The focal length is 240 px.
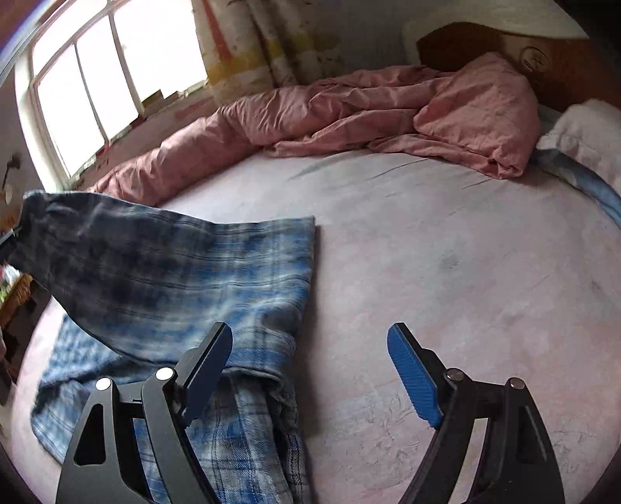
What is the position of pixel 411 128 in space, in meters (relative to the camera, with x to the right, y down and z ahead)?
(0.215, -0.281, 0.414)

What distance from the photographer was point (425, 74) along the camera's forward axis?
451mm

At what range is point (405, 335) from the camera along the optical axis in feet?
0.327

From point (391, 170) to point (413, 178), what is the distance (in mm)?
51

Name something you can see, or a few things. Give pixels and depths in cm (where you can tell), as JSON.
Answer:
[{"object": "crumpled pink duvet", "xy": [349, 113], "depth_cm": 47.9}, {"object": "wooden headboard", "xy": [543, 54]}, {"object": "pillow", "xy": [586, 132]}, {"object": "pale bed sheet", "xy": [446, 252], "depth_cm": 20.8}]

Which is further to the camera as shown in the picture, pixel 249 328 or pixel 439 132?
pixel 439 132

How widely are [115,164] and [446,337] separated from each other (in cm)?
137.4

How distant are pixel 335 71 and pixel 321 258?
3.263 feet

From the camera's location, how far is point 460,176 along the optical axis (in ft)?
0.990

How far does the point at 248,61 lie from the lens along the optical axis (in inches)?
25.57

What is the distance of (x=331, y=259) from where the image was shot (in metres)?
0.250

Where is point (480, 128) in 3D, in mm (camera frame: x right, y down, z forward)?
(290, -227, 281)

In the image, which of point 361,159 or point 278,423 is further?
point 361,159

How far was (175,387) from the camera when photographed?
0.066m

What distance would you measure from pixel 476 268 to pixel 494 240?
0.170 ft

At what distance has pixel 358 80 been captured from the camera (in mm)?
527

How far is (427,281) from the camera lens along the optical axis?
0.632 feet
